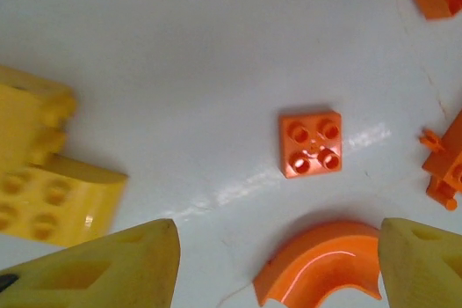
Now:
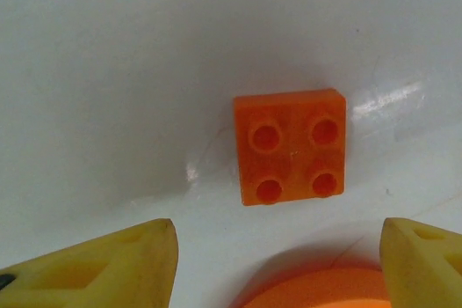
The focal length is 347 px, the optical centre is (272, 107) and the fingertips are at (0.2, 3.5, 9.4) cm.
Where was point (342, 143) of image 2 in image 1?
[341, 140]
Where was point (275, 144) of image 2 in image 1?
[305, 139]
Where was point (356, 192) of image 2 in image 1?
[348, 172]
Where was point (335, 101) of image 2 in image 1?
[335, 116]
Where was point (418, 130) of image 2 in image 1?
[381, 134]
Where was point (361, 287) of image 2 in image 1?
[354, 230]
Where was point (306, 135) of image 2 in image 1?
[322, 134]
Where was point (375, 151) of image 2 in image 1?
[358, 147]
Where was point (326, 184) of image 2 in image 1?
[333, 162]
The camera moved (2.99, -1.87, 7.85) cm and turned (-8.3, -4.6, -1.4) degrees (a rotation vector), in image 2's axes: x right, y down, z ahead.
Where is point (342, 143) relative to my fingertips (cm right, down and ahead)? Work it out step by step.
Match in image 1: (341, 140)
Lens distortion: small
With the camera's turn undone = (341, 140) rotated by (8.3, 4.6, 1.4) degrees = (370, 92)
Shift in y = 92 - 143 = -51 px
Pixels from centre = 92 - 107 = -15 px
Depth = (focal length * move down - pixels from centre * move ahead) / shift = (347 * (-1.87) - (-15) * 7.85) / (-51) = (-648.89 - (-117.75)) / (-51) = -531.14 / (-51) = 10.4 cm
Right of the camera = (x - centre x) * depth / focal length = (342 - 272) * 10.4 / 347 = 2.1 cm
Down from the camera = (y - centre y) * depth / focal length = (143 - 107) * 10.4 / 347 = 1.1 cm
From the fingertips = (right, down, depth) - fingertips = (2.1, 1.1, 10.4) - (0.2, 3.5, 9.4) = (1.9, -2.4, 1.0) cm
Is that point where the fingertips would close? no
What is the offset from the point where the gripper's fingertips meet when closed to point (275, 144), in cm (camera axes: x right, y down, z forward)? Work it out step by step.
Match in image 1: (305, 139)
Lens distortion: small
With the camera's turn undone = (305, 139) rotated by (8.3, 4.6, 1.4) degrees = (333, 90)
Shift in x = 333 - 275 = 58 px
Pixels from centre = 333 - 272 = 61 px
Depth = (focal length * move right - pixels from centre * move ahead) / shift = (347 * 2.99 - 61 * 7.85) / 58 = (1037.53 - 478.85) / 58 = 558.68 / 58 = 9.6 cm
Right of the camera = (x - centre x) * depth / focal length = (275 - 272) * 9.6 / 347 = 0.1 cm
Down from the camera = (y - centre y) * depth / focal length = (144 - 107) * 9.6 / 347 = 1.0 cm
From the fingertips = (right, down, depth) - fingertips = (0.1, 1.0, 9.6) - (0.2, 3.5, 9.4) = (-0.1, -2.5, 0.2) cm
Is that point where the fingertips would close? no
